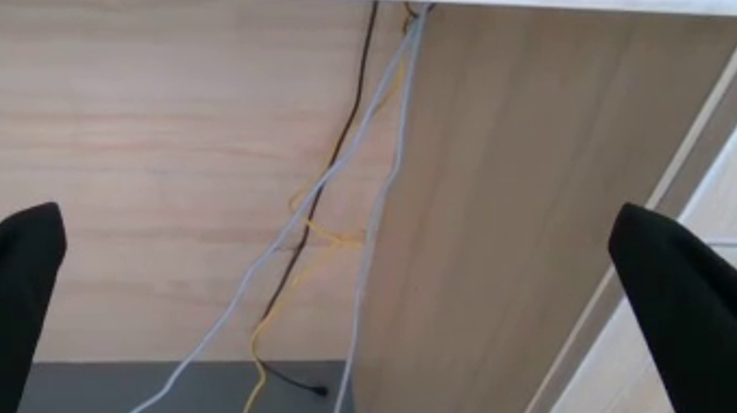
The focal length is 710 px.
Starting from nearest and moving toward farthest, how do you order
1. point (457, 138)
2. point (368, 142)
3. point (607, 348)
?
point (607, 348) < point (457, 138) < point (368, 142)

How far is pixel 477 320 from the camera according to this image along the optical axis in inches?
25.63

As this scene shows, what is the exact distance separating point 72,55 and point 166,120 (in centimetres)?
13.3

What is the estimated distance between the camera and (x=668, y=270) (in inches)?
4.63

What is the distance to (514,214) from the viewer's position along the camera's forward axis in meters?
0.580

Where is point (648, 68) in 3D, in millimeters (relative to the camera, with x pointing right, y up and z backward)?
(150, 74, -415)

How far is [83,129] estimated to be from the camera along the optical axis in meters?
0.868

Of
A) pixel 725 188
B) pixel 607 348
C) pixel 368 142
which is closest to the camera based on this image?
pixel 725 188

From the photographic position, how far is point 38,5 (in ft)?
2.490

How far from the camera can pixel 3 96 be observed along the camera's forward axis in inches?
32.39

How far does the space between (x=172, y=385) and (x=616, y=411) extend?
810 mm

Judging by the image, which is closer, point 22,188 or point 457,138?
point 457,138

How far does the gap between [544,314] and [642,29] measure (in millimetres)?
203

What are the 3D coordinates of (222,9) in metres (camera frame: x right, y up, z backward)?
(-0.165, 0.217, -0.800)

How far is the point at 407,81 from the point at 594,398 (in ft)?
1.488

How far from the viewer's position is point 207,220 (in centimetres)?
98.9

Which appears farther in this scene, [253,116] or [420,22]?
[253,116]

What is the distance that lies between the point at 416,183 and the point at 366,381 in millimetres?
390

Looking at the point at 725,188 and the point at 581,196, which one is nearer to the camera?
the point at 725,188

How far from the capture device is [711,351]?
0.105 metres

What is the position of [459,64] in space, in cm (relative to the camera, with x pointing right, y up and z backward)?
(8.3, 13.4, -71.2)

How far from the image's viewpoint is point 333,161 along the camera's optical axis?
0.933 meters

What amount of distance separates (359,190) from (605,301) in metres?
0.541
